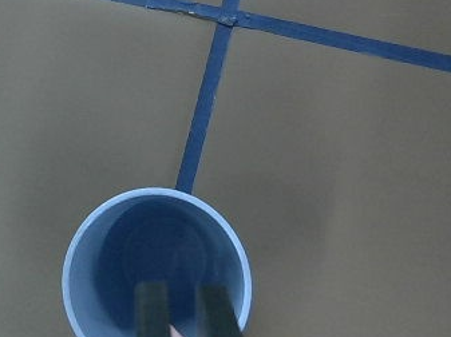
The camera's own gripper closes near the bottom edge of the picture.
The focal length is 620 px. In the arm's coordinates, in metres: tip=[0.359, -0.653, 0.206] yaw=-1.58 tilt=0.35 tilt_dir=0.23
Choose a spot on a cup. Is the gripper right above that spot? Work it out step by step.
Cup: at (149, 233)
Going straight down, the gripper lands at: (191, 279)
Error right in the picture ~ -0.023 m
Error up in the picture ~ 0.027 m
Picture right, in the arm's axes = (cos(yaw), sin(yaw)) = (cos(-1.58), sin(-1.58)) = (-0.009, -1.000)
Picture up, in the arm's axes = (-sin(yaw), cos(yaw)) = (1.000, -0.009)
Move = error right * picture right + error up * picture up = -0.023 * (-0.009, -1.000) + 0.027 * (1.000, -0.009) = (0.027, 0.023) m
Target = tip + move = (0.359, -0.653) + (0.027, 0.023) = (0.386, -0.630) m
Length of the move = sqrt(0.027**2 + 0.023**2) = 0.035 m
Lined up (within 0.02 m)? 0.035 >= 0.02, so no
